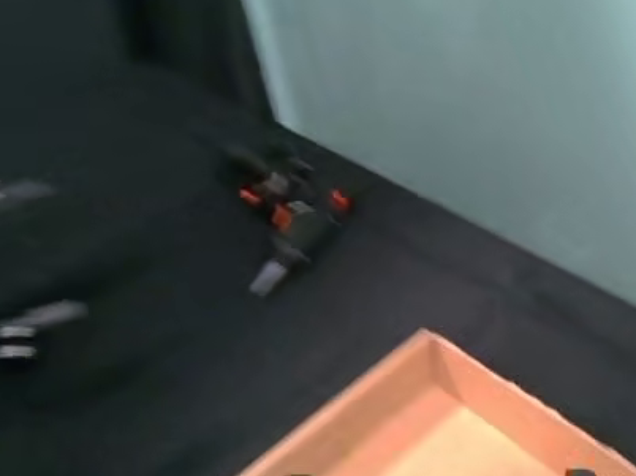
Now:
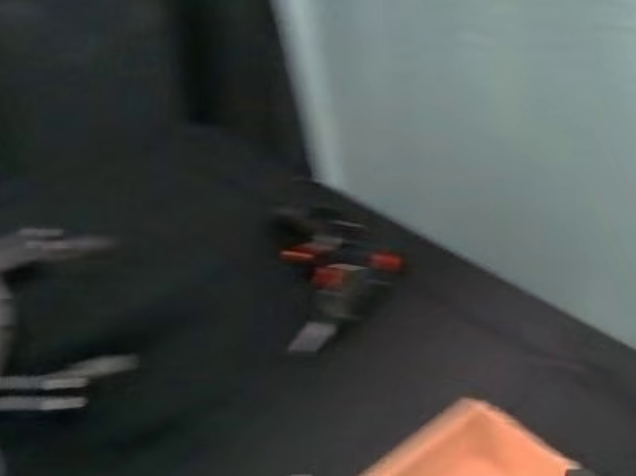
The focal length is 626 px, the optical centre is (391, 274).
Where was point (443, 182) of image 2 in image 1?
[397, 120]
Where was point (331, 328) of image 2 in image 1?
[285, 268]
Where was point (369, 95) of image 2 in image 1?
[318, 30]
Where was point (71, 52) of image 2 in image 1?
out of view
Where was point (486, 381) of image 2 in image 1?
[438, 314]
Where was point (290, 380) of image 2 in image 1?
[246, 320]
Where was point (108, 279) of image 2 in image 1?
[54, 226]
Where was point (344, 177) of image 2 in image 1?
[296, 117]
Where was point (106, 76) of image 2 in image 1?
[37, 12]
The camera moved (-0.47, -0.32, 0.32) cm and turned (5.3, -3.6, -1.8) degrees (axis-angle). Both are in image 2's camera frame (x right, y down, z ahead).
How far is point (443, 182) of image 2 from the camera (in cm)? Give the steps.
Same point in image 1: (397, 120)
Lens distortion: small
Without the rotation = (397, 120) rotated by (-5.3, 3.6, 1.8) degrees = (440, 181)
Disparity in x = 440 - 443 = -3 px, too small to triangulate
Estimated depth ≈ 90.1 cm
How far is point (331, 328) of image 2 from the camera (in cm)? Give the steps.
Same point in image 1: (285, 268)
Lens distortion: small
Without the rotation = (285, 268) rotated by (-5.3, 3.6, 1.8) degrees = (324, 323)
Disparity in x = 324 - 331 = -7 px, too small to triangulate
Estimated depth ≈ 43.5 cm
